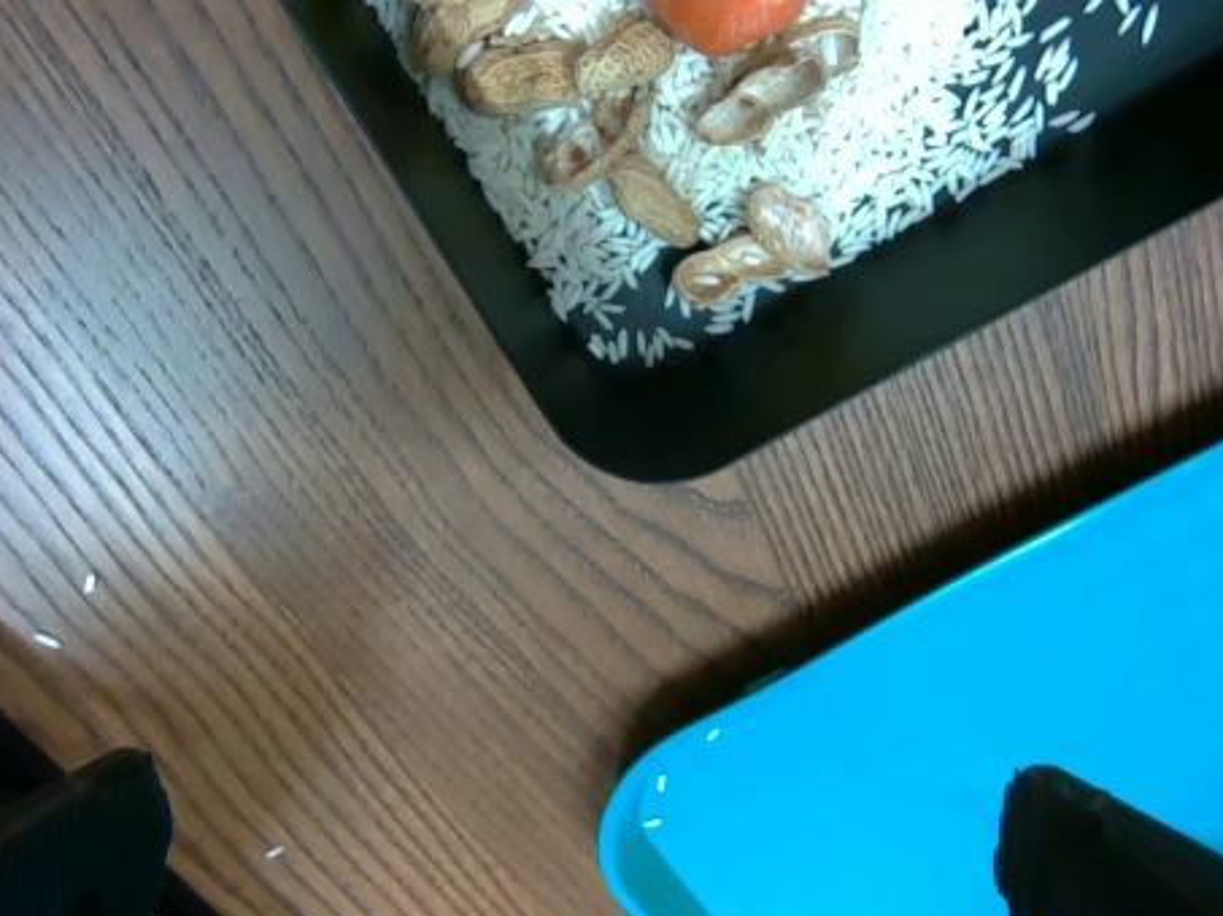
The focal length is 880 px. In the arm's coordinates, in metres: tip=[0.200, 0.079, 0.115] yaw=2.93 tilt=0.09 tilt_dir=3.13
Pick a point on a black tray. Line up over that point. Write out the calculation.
Black tray: pixel (1221, 104)
Where the gripper would land: (537, 411)
Gap right in the image: about 0.136 m
Gap up in the image: about 0.069 m
Image right, in the arm's axes = (cos(yaw), sin(yaw)) = (cos(2.93), sin(2.93)) = (-0.978, 0.210)
Image up, in the arm's axes = (-sin(yaw), cos(yaw)) = (-0.210, -0.978)
Move = gap right * image right + gap up * image up = 0.136 * (-0.978, 0.210) + 0.069 * (-0.210, -0.978) = (-0.147, -0.039) m
Target = tip + move = (0.200, 0.079) + (-0.147, -0.039) = (0.053, 0.040) m
Distance to move = sqrt((-0.147)^2 + (-0.039)^2) = 0.152 m
Lined up already (within 0.02 m)? 0.152 >= 0.02, so no
